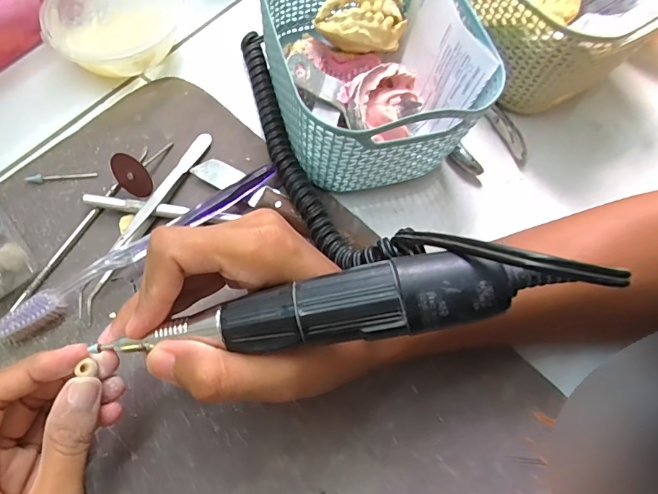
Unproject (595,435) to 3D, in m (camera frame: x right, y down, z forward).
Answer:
(0.241, 0.173, 0.470)

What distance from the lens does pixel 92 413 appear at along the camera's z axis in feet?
0.63

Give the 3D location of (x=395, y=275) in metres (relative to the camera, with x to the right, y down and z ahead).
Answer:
(0.023, 0.010, 0.170)

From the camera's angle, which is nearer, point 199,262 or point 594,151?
point 199,262

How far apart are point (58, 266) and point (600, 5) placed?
16.94 inches

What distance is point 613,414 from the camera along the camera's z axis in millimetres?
453

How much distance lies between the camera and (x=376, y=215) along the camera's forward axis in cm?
31.1

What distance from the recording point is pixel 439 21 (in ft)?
0.97

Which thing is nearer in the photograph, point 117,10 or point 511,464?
point 511,464

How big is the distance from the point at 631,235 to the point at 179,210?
0.25 metres

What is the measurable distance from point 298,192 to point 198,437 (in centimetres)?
15.1

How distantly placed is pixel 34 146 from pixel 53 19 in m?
0.09

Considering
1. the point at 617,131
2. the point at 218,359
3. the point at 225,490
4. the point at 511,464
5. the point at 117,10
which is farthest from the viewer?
the point at 617,131

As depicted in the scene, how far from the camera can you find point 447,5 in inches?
11.22

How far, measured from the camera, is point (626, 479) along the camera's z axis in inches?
18.27

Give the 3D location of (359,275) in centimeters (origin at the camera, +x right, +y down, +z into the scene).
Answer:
(1.0, 1.0, 17.3)

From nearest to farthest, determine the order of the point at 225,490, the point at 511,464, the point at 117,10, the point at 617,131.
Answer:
the point at 225,490, the point at 511,464, the point at 117,10, the point at 617,131

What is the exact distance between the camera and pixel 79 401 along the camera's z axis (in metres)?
0.19

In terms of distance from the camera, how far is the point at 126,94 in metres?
0.32

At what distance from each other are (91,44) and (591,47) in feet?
1.06

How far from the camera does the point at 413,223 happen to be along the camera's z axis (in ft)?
1.02

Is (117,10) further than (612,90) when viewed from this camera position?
No

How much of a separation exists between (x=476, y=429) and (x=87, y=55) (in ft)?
1.12
